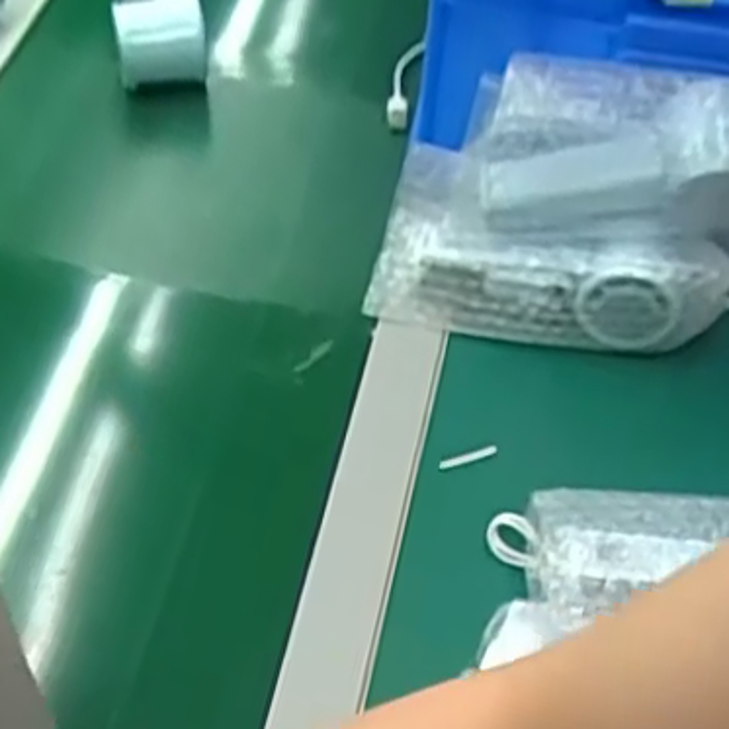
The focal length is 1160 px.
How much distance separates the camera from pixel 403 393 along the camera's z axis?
0.71 meters

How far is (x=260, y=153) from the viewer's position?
0.83 m

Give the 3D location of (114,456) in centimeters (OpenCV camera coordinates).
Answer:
(-15.9, 5.9, 73.4)

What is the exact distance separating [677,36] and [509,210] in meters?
0.12

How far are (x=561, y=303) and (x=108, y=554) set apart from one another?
1.099 ft

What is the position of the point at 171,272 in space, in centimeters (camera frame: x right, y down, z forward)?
(-14.0, -6.5, 85.4)

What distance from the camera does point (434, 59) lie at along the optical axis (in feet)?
2.27

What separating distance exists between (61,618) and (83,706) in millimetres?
71

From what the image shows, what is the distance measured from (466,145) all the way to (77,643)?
41.5cm

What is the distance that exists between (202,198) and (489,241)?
0.25 metres

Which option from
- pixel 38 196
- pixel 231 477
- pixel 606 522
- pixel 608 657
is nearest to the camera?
pixel 608 657

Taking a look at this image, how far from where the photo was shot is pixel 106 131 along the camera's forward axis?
825 mm

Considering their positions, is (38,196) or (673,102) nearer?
(673,102)

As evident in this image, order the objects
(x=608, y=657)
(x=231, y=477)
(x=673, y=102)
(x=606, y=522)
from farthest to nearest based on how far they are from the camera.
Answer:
1. (x=231, y=477)
2. (x=673, y=102)
3. (x=606, y=522)
4. (x=608, y=657)

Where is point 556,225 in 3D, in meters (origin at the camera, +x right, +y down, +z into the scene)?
(0.107, -0.076, 0.668)

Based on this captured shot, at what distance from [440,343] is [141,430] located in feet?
0.63

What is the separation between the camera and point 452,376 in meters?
0.70

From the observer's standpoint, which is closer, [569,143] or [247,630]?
[569,143]

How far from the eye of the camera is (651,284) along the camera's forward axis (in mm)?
652

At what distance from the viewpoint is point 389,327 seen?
69.4 cm

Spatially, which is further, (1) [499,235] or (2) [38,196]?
(2) [38,196]

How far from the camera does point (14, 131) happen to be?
32.30 inches

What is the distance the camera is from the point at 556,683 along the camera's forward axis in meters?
0.29
